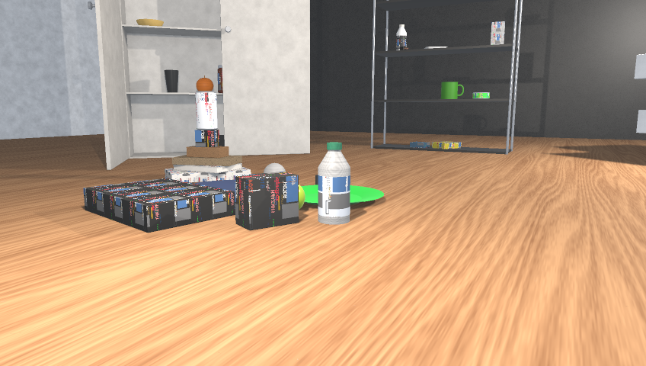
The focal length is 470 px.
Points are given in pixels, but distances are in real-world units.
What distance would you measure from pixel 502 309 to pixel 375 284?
0.157 m

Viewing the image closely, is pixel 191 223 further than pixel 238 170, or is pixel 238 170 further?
pixel 238 170

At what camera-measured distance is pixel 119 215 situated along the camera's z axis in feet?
3.043

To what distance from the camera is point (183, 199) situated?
0.909 meters

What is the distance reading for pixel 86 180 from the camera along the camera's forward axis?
4.854 ft

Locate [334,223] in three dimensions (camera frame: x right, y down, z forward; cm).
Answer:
(2.2, 8.1, 92.3)

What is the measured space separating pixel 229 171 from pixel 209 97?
0.789 ft

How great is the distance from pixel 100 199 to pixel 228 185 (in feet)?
1.326

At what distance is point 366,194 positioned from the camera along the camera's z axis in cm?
120.2

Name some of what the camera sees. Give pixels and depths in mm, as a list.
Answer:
- can (206, 110): 1471 mm
- box (207, 152): 1488 mm

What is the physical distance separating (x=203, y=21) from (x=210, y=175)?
46.55 inches

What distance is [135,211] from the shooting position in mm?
881

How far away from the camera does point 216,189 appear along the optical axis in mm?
1021

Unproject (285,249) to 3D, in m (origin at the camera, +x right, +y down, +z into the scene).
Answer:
(-0.061, 0.108, 0.758)

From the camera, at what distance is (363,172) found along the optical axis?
65.73 inches

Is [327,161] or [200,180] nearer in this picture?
[327,161]

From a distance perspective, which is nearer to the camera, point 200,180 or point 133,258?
point 133,258

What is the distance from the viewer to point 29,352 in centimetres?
43.8
